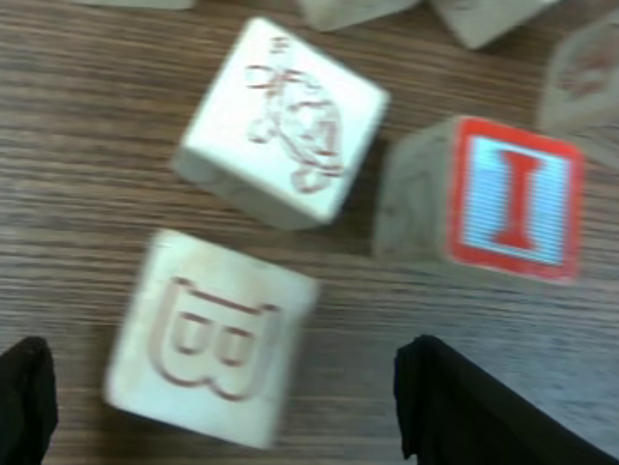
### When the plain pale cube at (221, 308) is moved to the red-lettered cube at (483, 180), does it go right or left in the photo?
right

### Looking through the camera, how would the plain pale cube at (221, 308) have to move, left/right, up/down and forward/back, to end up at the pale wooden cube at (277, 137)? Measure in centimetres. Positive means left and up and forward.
(-1, +3, +1)

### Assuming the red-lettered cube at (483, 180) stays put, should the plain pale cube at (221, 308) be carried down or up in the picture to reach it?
up

